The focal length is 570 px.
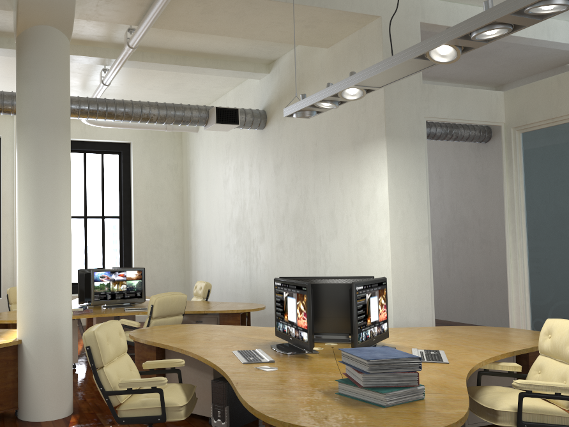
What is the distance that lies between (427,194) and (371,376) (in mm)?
4104

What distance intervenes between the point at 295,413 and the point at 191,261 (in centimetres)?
951

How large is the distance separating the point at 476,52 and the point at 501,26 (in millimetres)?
5789

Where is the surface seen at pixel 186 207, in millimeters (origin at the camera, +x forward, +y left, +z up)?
(12399, 2156, 143)

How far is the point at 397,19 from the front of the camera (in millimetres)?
6801

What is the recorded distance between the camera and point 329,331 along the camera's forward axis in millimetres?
4982

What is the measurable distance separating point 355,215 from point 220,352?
3181 mm

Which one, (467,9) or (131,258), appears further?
(131,258)

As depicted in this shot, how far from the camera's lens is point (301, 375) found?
364 cm

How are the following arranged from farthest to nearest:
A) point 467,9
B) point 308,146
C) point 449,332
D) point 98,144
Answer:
1. point 98,144
2. point 308,146
3. point 467,9
4. point 449,332

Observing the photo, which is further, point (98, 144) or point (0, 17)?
point (98, 144)

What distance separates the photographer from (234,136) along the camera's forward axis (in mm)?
10174

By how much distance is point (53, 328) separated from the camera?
498 centimetres

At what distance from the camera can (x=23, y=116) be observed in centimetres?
505

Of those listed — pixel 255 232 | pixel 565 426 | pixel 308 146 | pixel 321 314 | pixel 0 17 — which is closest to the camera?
pixel 565 426

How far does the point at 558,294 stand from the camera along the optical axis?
22.9 ft

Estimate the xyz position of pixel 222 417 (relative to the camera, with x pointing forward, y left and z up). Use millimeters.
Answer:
(4787, 525, -1742)

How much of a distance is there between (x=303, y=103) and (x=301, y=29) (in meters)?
1.75

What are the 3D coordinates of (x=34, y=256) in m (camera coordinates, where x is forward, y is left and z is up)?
(4.95, 2.30, -0.40)

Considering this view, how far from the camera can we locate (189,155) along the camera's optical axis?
12233mm

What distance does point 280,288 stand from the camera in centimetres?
480

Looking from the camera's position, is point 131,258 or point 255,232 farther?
point 131,258

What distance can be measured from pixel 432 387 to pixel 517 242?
14.6ft
